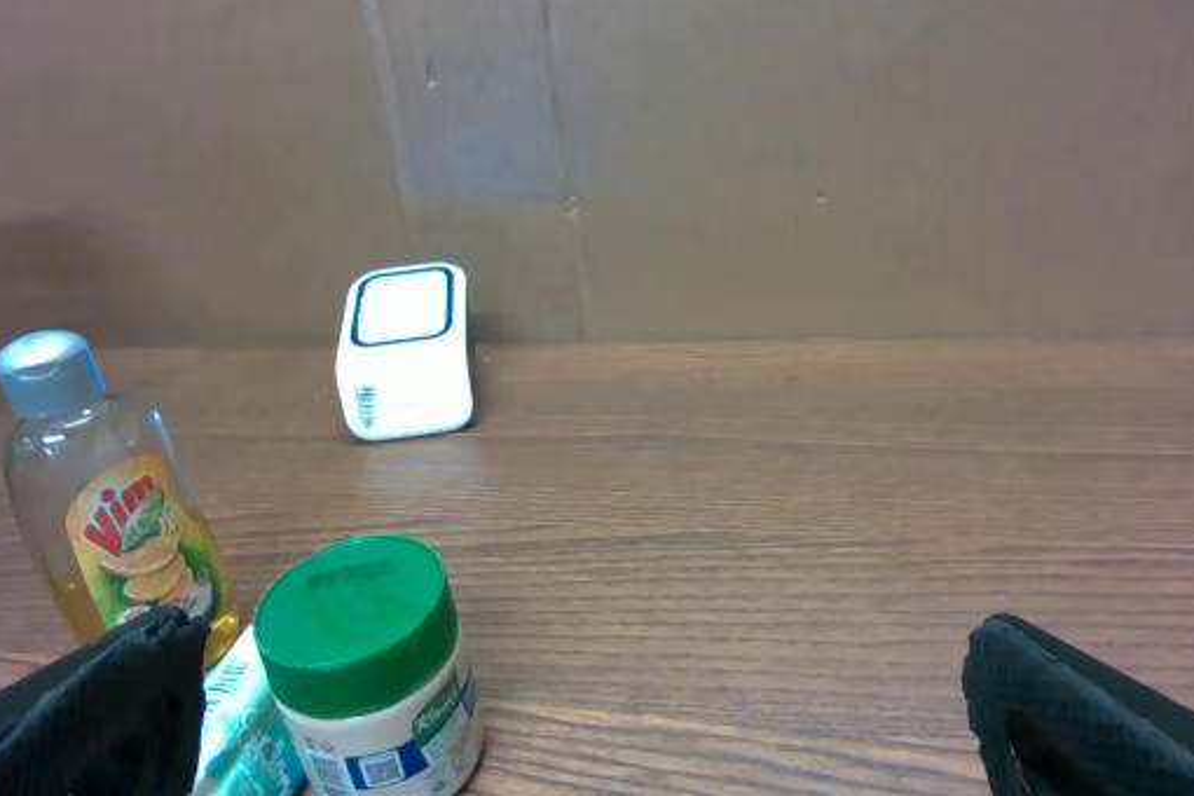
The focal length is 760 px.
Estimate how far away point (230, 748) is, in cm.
25.7
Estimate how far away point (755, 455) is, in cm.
47.1
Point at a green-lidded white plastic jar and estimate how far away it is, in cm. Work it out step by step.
Location: (359, 621)
Opposite edges: (277, 699), (460, 650)
Size in the image = sqrt((460 - 277)**2 + (699 - 650)**2) = 189 px
Physical size ~ 6.0 cm
Depth = focal length * physical size / size in the image = 760 * 6.0 / 189 = 24.1 cm
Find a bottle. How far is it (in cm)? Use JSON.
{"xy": [113, 527], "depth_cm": 30.5}
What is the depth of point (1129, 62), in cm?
49.3
